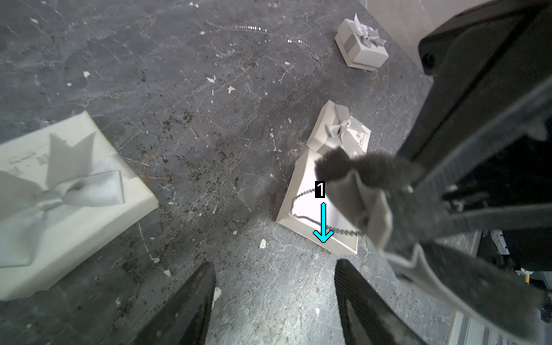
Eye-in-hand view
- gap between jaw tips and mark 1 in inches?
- Distance is 4.0 inches.
